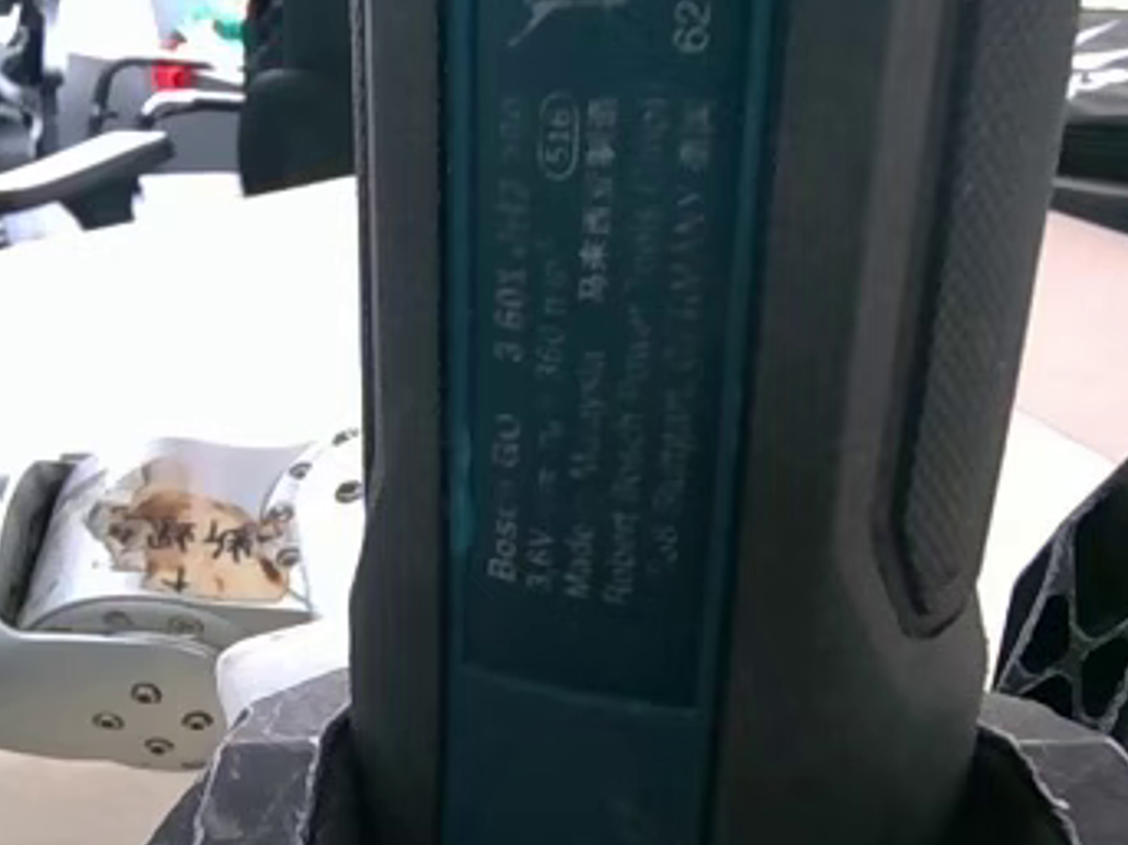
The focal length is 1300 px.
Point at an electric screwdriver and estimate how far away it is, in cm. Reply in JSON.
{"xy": [711, 47], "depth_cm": 5.7}
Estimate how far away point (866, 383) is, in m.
0.060
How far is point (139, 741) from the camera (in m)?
0.244
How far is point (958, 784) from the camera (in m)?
0.075
